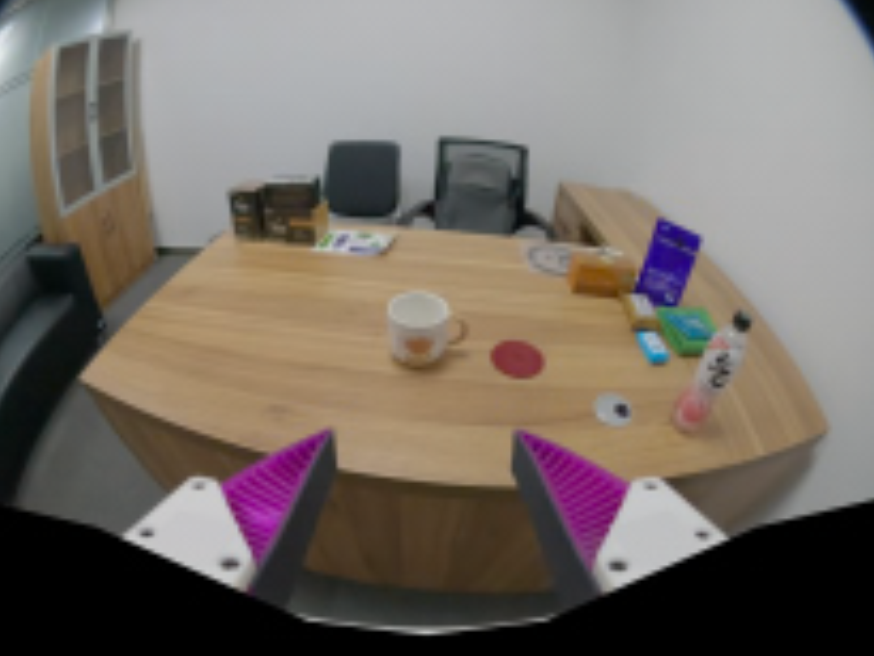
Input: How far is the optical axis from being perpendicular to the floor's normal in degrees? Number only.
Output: 38
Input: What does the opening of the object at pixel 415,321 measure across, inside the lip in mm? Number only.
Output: 82
